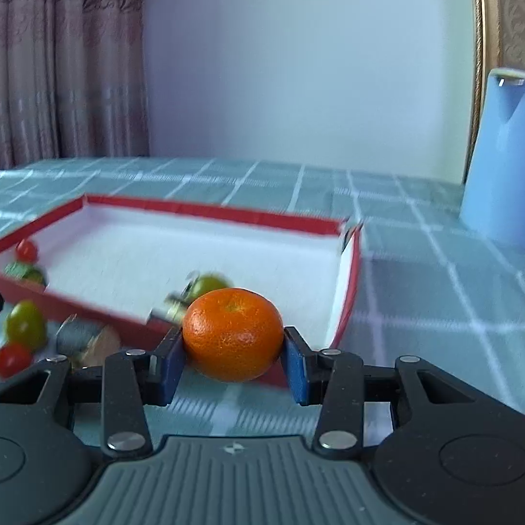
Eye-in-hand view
Any idea how wide the orange mandarin at pixel <233, 334> is? Give it in centimetres.
Answer: Around 3.7 cm across.
Which is farther away in this picture, the green fruit at pixel <26, 324> or the orange mandarin at pixel <233, 334>?
Answer: That's the green fruit.
how far is the green fruit at pixel <26, 324> from the orange mandarin at pixel <233, 334> in real life
Give it in centimetres.
Answer: About 16.6 cm, straight-line.
Can you tell how far the red tomato at pixel <13, 359> is from the camera? Give it in centimetres.
Answer: The depth is 18.6 cm.
